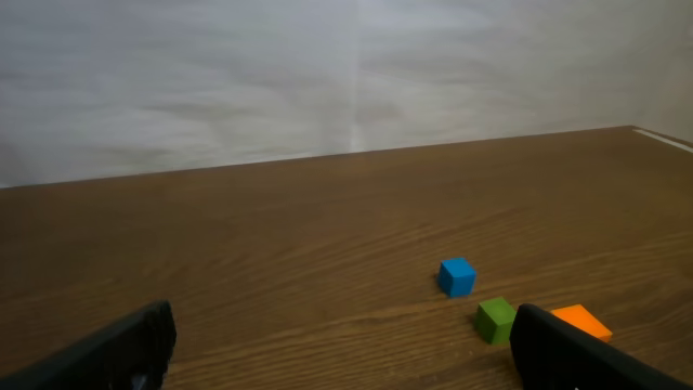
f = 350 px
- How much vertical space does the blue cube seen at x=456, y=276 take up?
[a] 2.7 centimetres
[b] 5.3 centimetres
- a
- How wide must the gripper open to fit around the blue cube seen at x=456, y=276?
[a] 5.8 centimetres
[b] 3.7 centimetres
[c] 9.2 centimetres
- b
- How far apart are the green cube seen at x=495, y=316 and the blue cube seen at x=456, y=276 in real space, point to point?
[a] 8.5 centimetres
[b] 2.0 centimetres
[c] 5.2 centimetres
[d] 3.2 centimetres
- c
